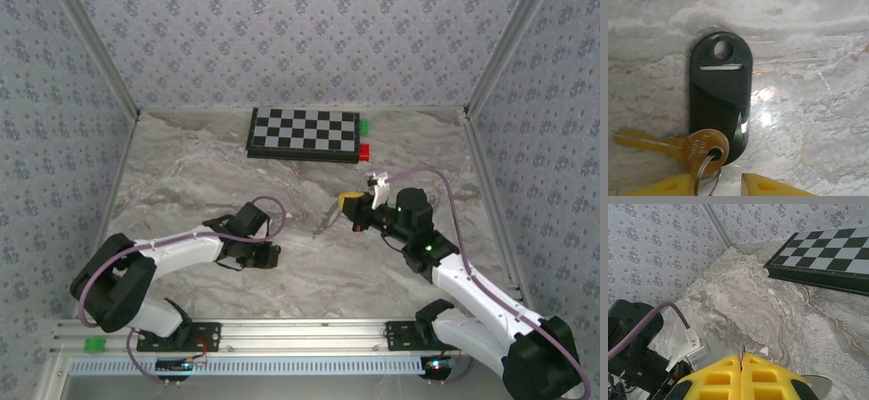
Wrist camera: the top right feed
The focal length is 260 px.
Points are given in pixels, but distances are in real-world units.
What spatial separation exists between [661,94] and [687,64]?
0.01 metres

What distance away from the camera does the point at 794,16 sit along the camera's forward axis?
0.322ft

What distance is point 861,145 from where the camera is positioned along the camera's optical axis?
0.14 meters

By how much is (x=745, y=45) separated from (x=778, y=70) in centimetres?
1.9

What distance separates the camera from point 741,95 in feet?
0.31

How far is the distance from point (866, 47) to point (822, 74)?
0.085 feet

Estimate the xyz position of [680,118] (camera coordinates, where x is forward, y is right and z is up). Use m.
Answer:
(0.088, -0.020, -0.007)

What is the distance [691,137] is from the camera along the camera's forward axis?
8.9 cm

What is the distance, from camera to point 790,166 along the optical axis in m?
0.12

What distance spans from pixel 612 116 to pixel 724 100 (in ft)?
0.12

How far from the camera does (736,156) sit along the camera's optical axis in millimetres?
101

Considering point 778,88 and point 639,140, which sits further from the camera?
point 778,88

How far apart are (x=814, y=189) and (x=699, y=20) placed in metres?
0.10

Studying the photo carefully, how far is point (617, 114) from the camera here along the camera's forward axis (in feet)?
0.26

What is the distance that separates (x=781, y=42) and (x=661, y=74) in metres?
0.05

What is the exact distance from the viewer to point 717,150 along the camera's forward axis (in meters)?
0.09

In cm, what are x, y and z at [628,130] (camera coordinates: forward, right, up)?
(8.1, -3.5, -1.0)

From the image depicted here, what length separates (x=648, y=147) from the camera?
8.5 centimetres

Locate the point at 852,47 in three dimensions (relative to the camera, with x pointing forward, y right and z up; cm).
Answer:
(11.6, 4.8, 2.2)

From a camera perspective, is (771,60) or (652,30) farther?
(771,60)
